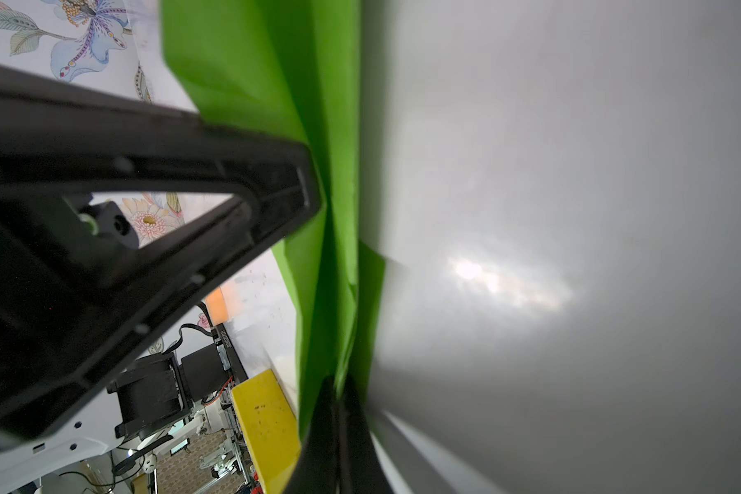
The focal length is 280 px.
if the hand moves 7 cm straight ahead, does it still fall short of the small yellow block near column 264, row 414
No
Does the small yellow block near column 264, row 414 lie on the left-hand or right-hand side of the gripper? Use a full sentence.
Relative to my fingers, the small yellow block near column 264, row 414 is on my left.
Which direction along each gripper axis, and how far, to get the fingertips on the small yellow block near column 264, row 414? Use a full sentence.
Move the gripper 4.5 cm to the left, 9.0 cm down and 4.9 cm forward.
